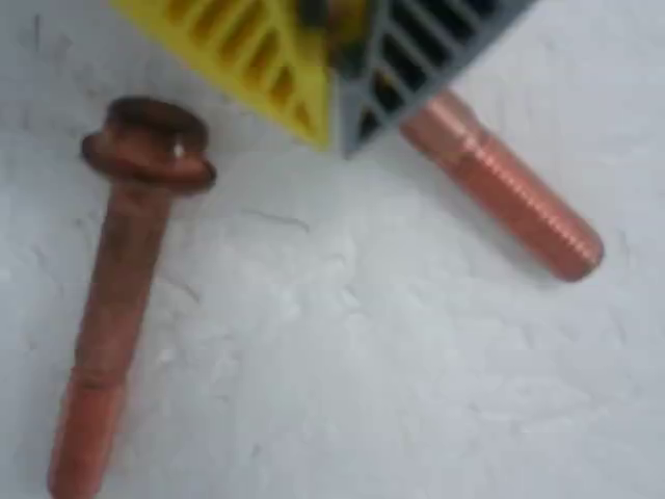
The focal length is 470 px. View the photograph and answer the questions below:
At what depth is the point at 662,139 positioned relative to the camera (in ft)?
0.40

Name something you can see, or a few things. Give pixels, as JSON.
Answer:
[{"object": "loose bolt", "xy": [115, 311]}]

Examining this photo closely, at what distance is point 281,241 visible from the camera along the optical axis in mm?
125
